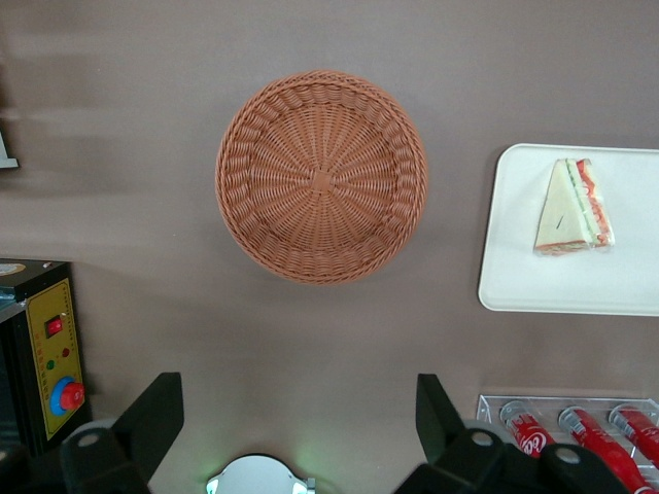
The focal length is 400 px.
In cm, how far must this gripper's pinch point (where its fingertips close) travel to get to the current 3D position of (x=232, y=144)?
44.2

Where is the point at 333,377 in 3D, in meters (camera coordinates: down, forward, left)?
(0.218, 0.698, -0.002)

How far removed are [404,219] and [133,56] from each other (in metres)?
0.448

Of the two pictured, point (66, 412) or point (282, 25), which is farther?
point (66, 412)

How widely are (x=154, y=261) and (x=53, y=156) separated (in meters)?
0.213

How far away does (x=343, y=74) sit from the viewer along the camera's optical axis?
1.676ft

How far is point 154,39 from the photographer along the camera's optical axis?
55.4cm

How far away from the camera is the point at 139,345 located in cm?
68.1

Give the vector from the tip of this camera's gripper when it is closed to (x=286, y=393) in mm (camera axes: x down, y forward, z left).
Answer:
(198, 544, 68)

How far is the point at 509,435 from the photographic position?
64.3 centimetres

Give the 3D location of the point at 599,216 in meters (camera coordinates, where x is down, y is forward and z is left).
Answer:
(-0.049, 0.538, -0.363)

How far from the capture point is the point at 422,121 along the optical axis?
584 mm

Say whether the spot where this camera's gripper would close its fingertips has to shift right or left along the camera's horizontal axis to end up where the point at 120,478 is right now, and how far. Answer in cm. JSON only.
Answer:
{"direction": "left", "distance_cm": 3.3}

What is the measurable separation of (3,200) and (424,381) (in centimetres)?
73.0

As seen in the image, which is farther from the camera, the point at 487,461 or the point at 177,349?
the point at 177,349

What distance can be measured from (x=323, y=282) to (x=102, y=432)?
488 mm

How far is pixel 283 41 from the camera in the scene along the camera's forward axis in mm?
555

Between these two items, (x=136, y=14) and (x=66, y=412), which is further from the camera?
(x=66, y=412)

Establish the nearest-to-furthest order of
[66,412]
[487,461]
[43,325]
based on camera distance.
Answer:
[487,461]
[43,325]
[66,412]

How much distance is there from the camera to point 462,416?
2.366ft

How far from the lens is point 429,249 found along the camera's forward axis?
63.7 centimetres

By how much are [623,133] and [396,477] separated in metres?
0.701

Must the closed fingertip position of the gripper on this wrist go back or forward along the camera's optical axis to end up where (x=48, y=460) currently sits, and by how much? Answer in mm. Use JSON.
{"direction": "back", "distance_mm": 60}

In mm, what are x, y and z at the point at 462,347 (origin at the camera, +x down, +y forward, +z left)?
(163, 684, -224)

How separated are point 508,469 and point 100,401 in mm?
795

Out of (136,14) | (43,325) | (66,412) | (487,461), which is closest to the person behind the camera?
(487,461)

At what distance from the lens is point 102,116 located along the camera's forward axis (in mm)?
581
